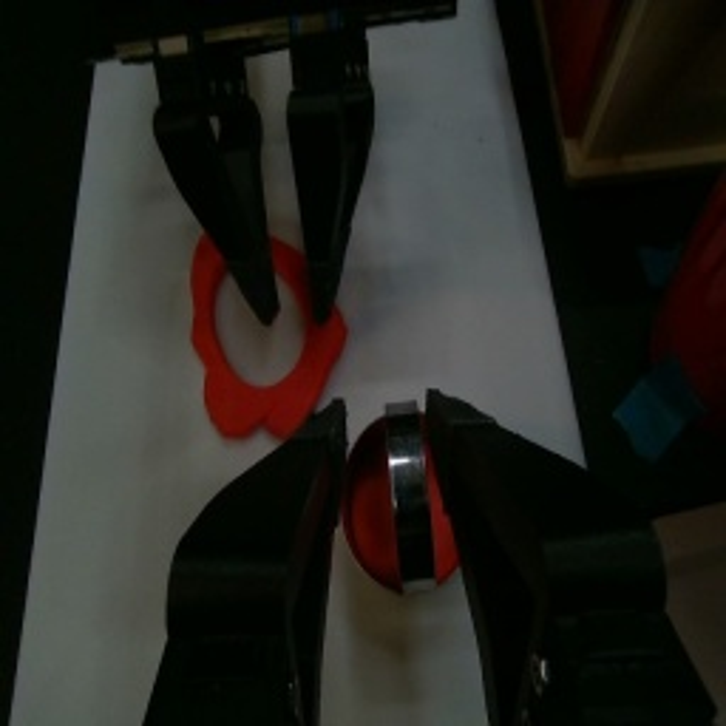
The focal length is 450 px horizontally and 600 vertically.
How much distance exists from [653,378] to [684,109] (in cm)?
10.4

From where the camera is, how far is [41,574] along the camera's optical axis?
214 mm

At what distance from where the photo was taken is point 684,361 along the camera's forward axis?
0.19 m

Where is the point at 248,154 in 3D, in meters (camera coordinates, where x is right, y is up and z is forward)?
(-0.051, 0.069, 0.195)

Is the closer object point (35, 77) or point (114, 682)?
point (114, 682)

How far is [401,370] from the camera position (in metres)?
0.23

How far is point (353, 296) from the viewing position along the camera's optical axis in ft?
0.79

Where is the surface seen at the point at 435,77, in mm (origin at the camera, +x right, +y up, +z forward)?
(46, 134, 278)

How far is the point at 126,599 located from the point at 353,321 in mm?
149

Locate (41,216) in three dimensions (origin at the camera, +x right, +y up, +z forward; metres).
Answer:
(-0.204, 0.069, 0.279)

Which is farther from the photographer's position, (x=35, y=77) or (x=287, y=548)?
(x=35, y=77)

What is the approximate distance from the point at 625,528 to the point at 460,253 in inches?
7.21

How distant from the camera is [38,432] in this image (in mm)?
239

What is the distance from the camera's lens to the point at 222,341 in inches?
9.24

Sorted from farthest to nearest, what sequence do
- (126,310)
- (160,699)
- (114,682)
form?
(126,310) → (114,682) → (160,699)

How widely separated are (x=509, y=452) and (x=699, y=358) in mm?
139

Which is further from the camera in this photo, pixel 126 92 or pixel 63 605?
pixel 126 92

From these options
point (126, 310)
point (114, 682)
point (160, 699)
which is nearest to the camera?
point (160, 699)

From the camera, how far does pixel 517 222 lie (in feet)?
0.80

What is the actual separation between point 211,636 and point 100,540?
0.596 ft

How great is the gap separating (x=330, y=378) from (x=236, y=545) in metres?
0.16

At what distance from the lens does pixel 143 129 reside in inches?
11.41

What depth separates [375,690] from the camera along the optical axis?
7.48 inches
